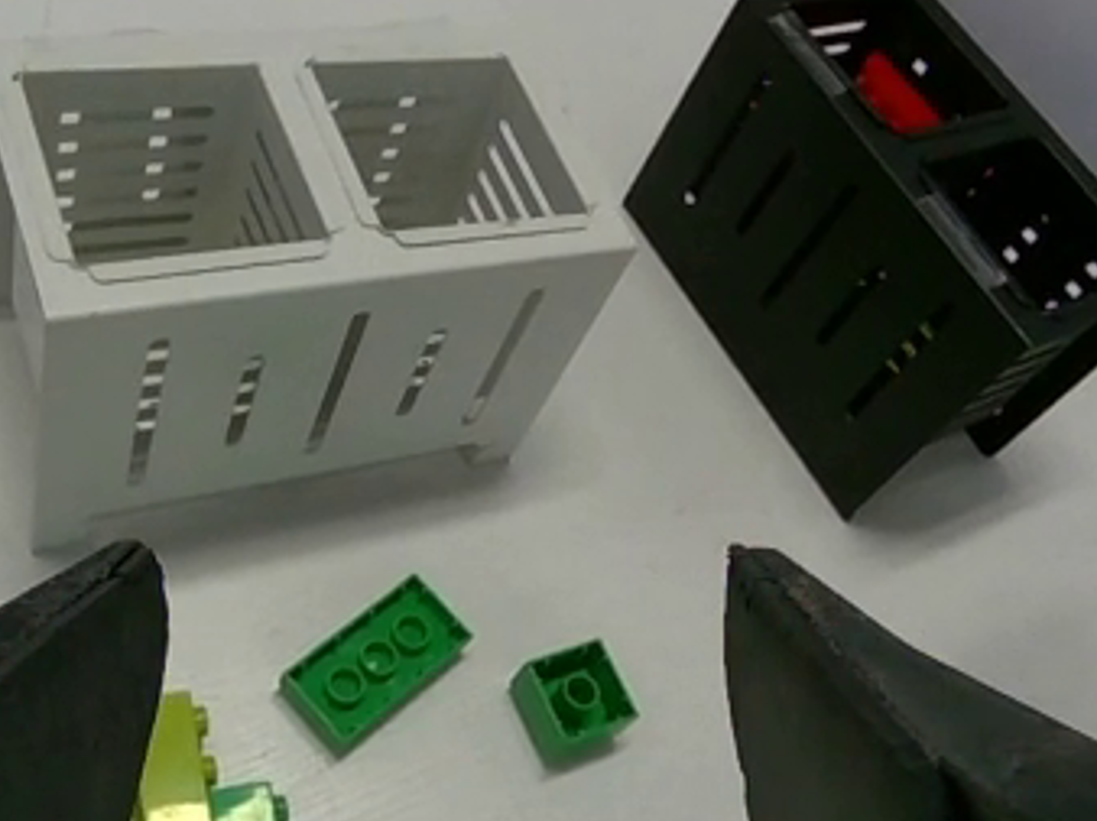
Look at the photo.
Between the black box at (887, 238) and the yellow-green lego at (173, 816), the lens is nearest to the yellow-green lego.
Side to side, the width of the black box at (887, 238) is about 0.222 meters.
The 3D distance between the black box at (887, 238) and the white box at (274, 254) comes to 0.251 meters.
